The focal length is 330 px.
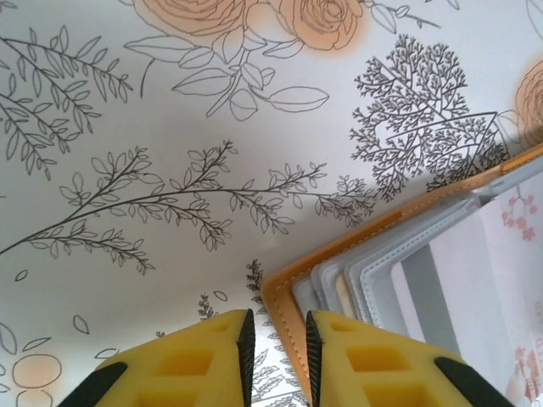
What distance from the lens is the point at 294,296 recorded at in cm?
11.4

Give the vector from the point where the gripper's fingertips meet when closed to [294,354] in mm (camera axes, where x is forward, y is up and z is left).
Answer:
(23, -19, -5)

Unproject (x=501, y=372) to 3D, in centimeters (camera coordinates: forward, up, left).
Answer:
(11.9, -6.1, -8.2)

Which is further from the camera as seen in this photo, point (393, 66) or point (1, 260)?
point (393, 66)

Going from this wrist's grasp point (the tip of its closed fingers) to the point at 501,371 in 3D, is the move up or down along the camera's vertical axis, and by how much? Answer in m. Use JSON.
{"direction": "down", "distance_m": 0.027}

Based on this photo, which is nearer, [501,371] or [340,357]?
[340,357]

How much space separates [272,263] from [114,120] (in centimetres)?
6.7

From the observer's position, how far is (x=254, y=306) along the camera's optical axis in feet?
0.37

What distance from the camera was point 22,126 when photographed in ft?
0.30

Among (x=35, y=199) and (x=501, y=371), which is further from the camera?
(x=501, y=371)

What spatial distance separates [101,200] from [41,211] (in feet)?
0.05

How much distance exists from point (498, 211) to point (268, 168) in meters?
0.08

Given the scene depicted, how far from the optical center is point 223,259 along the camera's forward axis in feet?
0.36

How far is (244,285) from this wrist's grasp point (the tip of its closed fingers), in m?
0.02

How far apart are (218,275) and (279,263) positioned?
0.02 metres

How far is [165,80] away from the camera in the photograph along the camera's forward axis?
9.9 centimetres

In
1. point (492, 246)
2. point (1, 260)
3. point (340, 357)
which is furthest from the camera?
point (492, 246)

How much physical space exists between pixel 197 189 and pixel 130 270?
0.106ft

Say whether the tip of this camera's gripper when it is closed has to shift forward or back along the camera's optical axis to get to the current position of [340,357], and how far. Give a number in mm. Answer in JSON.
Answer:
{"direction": "back", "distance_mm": 30}

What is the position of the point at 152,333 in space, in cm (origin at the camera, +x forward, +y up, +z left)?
(10.6, -4.2, 3.9)

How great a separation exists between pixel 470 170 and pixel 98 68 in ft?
0.44

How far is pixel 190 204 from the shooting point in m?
0.10

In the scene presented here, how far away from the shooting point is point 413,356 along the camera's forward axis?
0.213 ft

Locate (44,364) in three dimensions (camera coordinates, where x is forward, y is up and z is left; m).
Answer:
(0.099, -0.048, 0.070)

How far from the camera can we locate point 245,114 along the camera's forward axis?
106 millimetres

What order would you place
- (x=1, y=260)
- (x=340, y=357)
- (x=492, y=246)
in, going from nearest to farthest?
1. (x=340, y=357)
2. (x=1, y=260)
3. (x=492, y=246)

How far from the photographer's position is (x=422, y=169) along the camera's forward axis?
0.407ft
